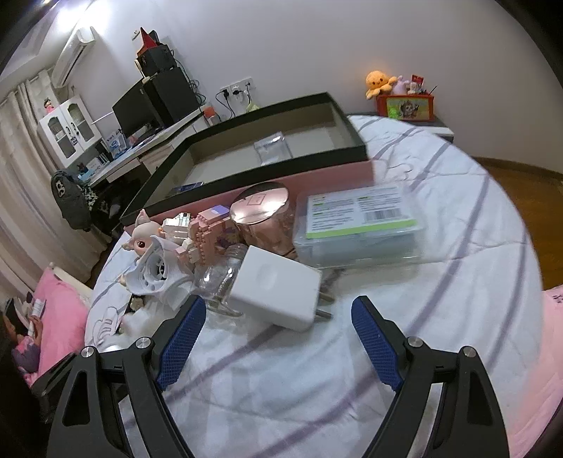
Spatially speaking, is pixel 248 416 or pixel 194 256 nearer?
pixel 248 416

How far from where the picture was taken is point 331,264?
14.3 centimetres

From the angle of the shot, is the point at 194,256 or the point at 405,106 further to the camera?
the point at 405,106

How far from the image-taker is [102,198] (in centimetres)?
136.5

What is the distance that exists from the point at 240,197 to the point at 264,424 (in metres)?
0.158

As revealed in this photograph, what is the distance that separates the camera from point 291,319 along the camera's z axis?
0.114m

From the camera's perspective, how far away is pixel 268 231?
149 mm

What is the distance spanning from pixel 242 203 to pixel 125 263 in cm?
21.4

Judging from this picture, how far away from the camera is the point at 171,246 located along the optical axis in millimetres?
156

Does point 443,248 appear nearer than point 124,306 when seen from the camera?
Yes

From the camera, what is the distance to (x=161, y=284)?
0.158 meters

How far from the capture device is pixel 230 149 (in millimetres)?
369

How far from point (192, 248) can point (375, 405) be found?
0.162 m

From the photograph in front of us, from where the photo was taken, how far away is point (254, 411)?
3.87 inches

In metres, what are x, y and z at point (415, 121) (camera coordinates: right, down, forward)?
(0.752, -0.659, 0.873)

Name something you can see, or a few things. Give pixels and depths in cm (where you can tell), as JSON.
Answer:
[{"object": "white charger", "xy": [278, 292], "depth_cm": 11.6}, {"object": "clear packet", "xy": [273, 146]}]

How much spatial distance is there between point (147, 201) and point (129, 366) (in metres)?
0.269

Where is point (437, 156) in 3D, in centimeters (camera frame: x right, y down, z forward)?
(18.7, -9.9, 18.8)
